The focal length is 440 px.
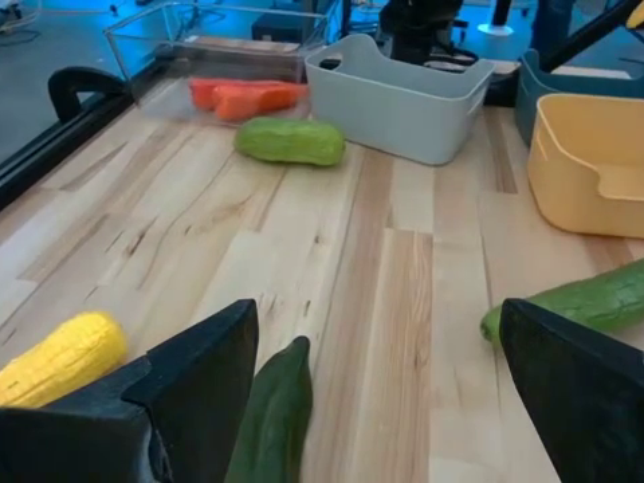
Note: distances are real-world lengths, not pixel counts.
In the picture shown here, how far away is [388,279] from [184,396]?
0.293m

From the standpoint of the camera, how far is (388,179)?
46.0 cm

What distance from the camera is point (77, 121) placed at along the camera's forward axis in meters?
0.526

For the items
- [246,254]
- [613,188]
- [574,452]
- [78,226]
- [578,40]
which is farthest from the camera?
[578,40]

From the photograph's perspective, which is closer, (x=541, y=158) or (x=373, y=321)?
(x=373, y=321)

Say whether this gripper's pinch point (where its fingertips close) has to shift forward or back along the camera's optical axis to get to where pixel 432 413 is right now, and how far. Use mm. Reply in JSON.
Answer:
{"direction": "forward", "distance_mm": 157}

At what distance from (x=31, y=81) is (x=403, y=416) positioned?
3.307m

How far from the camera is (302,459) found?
246 millimetres

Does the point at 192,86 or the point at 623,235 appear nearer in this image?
the point at 623,235

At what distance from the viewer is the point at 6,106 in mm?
2496

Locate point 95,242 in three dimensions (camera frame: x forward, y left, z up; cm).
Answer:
(38.6, 19.7, -0.1)

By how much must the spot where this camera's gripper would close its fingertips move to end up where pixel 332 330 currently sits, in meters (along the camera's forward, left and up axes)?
(0.205, 0.007, -0.044)

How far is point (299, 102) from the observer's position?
58.4cm

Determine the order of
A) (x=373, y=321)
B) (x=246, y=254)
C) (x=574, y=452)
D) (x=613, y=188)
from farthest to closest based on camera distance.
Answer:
(x=613, y=188) → (x=246, y=254) → (x=373, y=321) → (x=574, y=452)

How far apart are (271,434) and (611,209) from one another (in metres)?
0.329

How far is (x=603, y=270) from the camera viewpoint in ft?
1.176

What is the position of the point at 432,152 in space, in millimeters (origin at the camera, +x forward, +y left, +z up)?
(467, -120, 96)

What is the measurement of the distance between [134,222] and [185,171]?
0.091 m

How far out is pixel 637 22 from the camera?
484mm

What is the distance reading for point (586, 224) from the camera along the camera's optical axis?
379mm

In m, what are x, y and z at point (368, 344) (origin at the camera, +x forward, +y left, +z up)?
(0.306, -0.033, -0.073)

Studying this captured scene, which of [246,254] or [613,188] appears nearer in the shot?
[246,254]

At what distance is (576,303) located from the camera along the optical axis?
0.941 ft

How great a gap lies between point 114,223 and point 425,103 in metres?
0.319

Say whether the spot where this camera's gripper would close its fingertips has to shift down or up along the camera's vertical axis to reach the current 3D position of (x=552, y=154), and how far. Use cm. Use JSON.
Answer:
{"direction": "up", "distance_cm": 9.6}

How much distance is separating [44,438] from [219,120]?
1.772 ft

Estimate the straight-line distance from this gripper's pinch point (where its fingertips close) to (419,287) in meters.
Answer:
0.245
